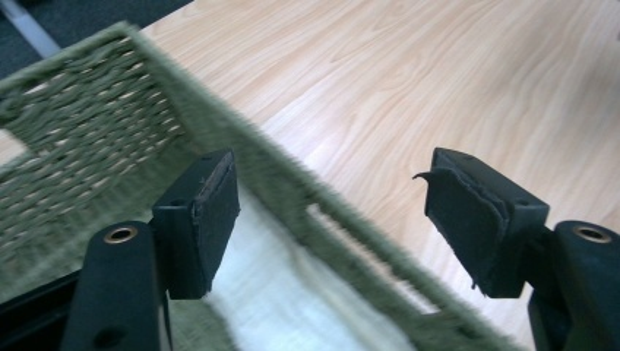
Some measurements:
need distance the spot at pixel (401, 129) to the cloth at (293, 291)
A) 2.9in B) 11.2in C) 7.2in D) 4.6in
=> C) 7.2in
need distance the spot at pixel (144, 129) to the spot at pixel (433, 290)
A) 23.5in B) 14.6in C) 9.1in
=> C) 9.1in
need distance the spot at pixel (430, 325) to the spot at pixel (107, 21)
A) 122.5in B) 64.4in
=> B) 64.4in
need distance the spot at pixel (462, 146) to the spot at pixel (89, 146)
A) 12.3in B) 2.5in C) 27.0in D) 5.6in
=> A) 12.3in
Which is at less depth: the spot at pixel (462, 146) or the spot at pixel (144, 129)?
A) the spot at pixel (144, 129) B) the spot at pixel (462, 146)
=> A) the spot at pixel (144, 129)
What distance separates the cloth at (293, 291) from the camera?
A) 2.1in B) 9.1in C) 4.4in
=> B) 9.1in
Tell me the distance from the camera to the spot at pixel (401, 129).
A) 12.2in B) 8.6in C) 17.2in D) 6.1in
=> A) 12.2in
